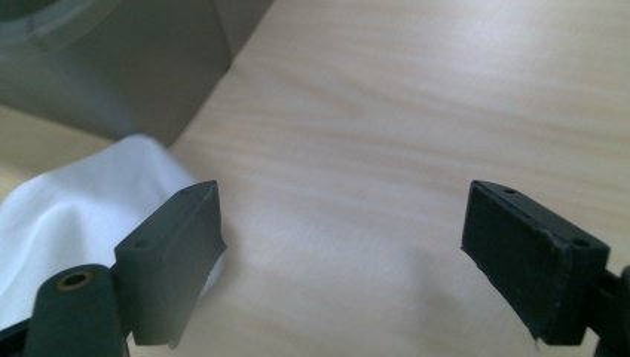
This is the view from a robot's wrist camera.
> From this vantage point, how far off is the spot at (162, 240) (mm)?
Approximately 67 mm.
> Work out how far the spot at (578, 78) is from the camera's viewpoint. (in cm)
Approximately 16.0 cm.
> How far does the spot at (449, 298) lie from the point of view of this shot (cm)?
Approximately 11.9 cm.
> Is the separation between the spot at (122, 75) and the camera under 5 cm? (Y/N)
N.
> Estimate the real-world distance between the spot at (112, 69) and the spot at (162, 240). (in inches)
Approximately 3.2 in.
